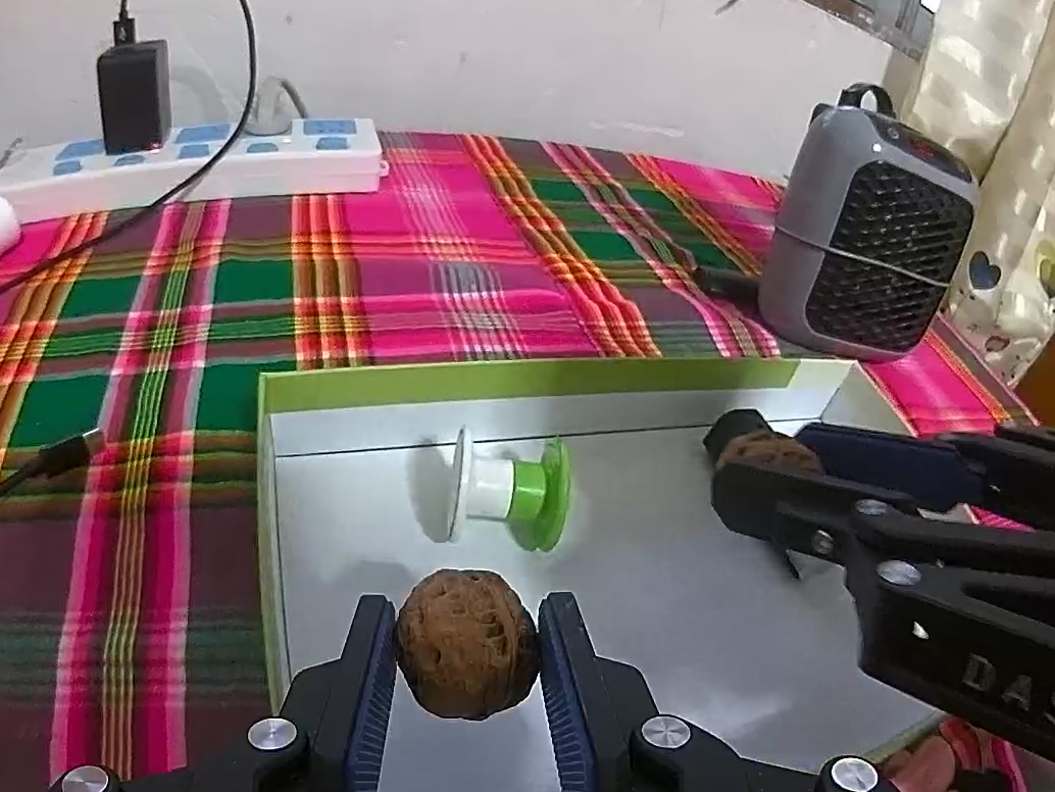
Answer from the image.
In terms of distance from the viewer, the brown walnut is, compared with the white power strip, closer.
Carrying the brown walnut to the white power strip means a horizontal move to the left in the frame.
In image terms, the vertical direction the brown walnut must move to reach the white power strip is up.
